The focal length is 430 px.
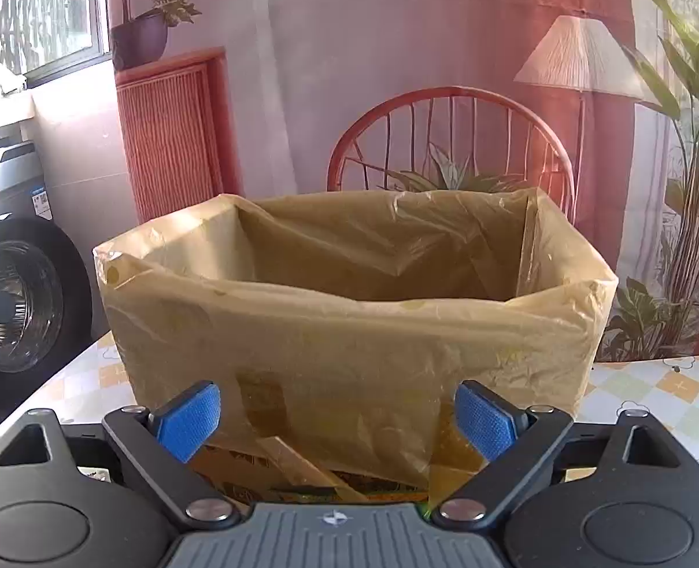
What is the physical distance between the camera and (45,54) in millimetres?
1055

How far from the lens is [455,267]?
14.32 inches

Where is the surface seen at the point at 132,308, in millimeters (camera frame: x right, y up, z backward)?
(-130, -15, -236)

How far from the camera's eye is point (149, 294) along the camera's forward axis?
0.740 feet

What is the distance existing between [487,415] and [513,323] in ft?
0.268

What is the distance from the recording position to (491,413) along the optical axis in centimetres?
10.2

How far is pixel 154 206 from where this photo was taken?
25.97 inches

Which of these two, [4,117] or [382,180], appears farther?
[4,117]

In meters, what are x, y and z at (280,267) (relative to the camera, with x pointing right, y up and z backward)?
(-0.067, 0.016, -0.416)

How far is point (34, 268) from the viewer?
0.920 metres

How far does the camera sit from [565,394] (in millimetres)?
180

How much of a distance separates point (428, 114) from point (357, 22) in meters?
0.170

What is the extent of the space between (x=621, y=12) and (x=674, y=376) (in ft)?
1.784

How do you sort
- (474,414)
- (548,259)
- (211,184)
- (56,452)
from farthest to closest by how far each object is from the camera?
1. (211,184)
2. (548,259)
3. (474,414)
4. (56,452)

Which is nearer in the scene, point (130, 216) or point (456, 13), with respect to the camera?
point (456, 13)

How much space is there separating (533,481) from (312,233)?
0.346 m

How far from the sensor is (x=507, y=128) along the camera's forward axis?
584mm
